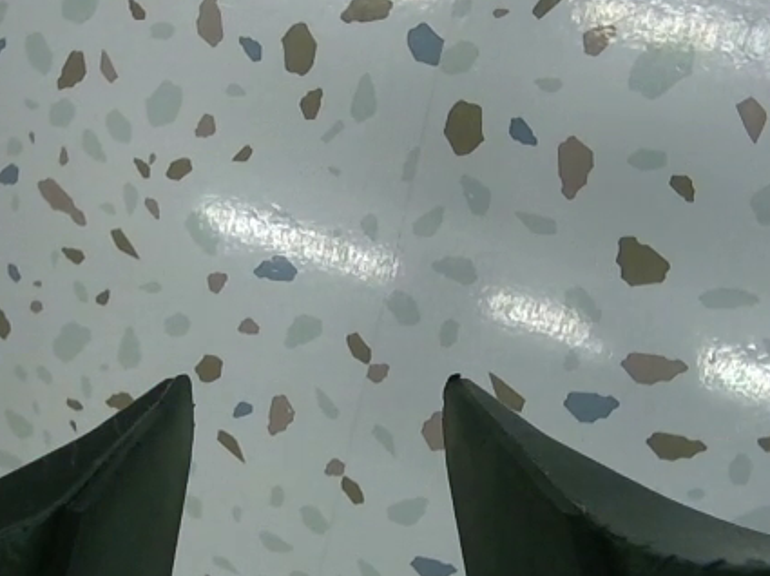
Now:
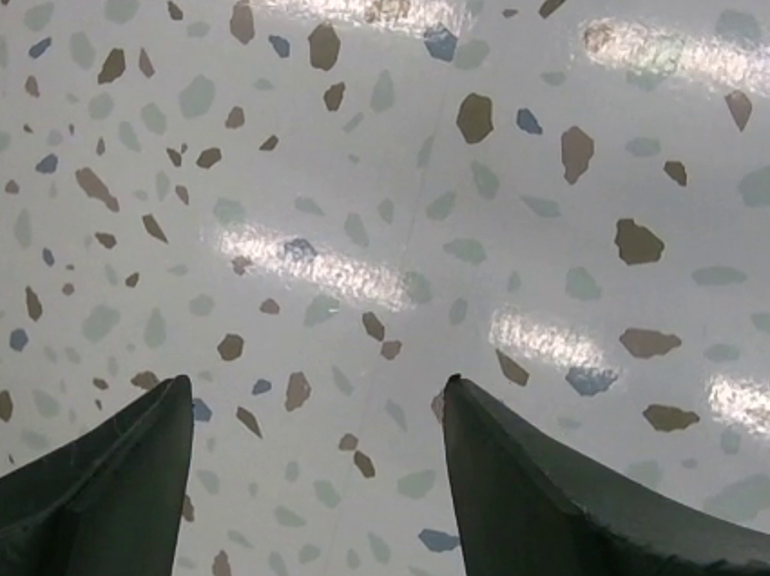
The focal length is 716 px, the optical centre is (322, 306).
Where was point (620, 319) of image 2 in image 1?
[622, 343]
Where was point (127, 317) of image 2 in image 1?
[99, 336]
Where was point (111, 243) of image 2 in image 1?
[79, 259]
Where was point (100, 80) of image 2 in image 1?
[60, 85]
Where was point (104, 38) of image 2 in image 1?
[62, 40]
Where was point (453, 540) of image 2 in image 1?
[447, 566]
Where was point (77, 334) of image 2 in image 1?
[47, 353]
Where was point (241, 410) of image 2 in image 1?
[222, 433]
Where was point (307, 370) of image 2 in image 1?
[289, 393]
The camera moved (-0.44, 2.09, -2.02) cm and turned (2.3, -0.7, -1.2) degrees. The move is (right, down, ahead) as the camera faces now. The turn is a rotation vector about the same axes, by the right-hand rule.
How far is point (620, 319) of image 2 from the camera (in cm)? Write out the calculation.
In image 1: (622, 343)
Lens distortion: small
With the camera's turn undone = (622, 343) rotated by (-2.3, 0.7, 1.2) degrees = (632, 379)
Shift in y = 379 − 319 = 60 px
Pixels from centre = 379 − 306 = 73 px
Depth = (focal length × move down − pixels from centre × move ahead) / shift = (716 × 2.09 − 73 × (-2.02)) / 60 = (1496.44 − (-147.46)) / 60 = 1643.9 / 60 = 27.4 cm
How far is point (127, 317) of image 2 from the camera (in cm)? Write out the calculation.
In image 1: (99, 336)
Lens distortion: small
With the camera's turn undone = (99, 336) rotated by (-2.3, 0.7, 1.2) degrees = (107, 360)
Shift in y = 360 − 317 = 43 px
Pixels from centre = 360 − 306 = 54 px
Depth = (focal length × move down − pixels from centre × move ahead) / shift = (716 × 2.09 − 54 × (-2.02)) / 43 = (1496.44 − (-109.08)) / 43 = 1605.52 / 43 = 37.3 cm
